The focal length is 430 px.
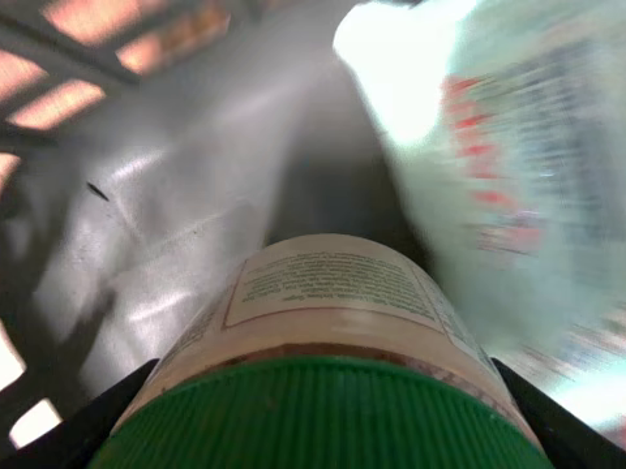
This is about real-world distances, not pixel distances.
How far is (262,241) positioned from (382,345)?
0.257 ft

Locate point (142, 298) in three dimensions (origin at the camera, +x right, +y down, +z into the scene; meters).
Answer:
(-0.057, 0.022, 0.142)

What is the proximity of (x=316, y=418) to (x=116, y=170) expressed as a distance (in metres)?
0.109

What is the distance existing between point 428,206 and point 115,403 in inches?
3.37

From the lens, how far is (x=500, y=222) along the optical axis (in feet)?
0.350

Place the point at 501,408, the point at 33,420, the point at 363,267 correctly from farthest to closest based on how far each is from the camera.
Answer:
1. the point at 33,420
2. the point at 363,267
3. the point at 501,408

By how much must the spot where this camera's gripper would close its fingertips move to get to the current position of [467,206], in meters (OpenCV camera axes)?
(0.040, -0.041, 0.012)

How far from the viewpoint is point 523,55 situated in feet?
0.331

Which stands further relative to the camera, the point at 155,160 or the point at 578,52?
the point at 155,160

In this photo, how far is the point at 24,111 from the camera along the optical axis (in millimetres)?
98

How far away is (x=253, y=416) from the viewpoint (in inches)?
2.05

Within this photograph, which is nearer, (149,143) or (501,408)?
(501,408)

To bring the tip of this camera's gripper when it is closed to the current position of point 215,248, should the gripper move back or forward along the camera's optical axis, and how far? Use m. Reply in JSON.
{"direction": "forward", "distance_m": 0.042}

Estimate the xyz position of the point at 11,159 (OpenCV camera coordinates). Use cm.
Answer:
(-8.1, -2.0, 11.2)

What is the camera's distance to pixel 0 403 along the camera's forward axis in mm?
116

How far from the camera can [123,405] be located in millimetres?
70

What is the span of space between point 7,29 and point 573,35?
0.119m

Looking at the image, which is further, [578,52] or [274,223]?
[274,223]

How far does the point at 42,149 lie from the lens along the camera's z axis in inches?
4.68

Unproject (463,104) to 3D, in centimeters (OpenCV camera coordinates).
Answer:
(3.7, -3.1, 10.3)

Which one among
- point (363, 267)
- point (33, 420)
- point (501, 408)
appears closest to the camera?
point (501, 408)

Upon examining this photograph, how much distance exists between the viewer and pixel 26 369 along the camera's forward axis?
0.415 feet

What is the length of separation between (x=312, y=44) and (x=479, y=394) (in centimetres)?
9.9

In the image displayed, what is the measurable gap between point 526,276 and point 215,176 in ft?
0.306

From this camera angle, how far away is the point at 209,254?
138 millimetres

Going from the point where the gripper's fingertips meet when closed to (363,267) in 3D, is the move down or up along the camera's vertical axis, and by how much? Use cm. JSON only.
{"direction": "up", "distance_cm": 2.7}

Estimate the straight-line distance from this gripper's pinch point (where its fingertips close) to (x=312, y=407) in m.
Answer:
0.044
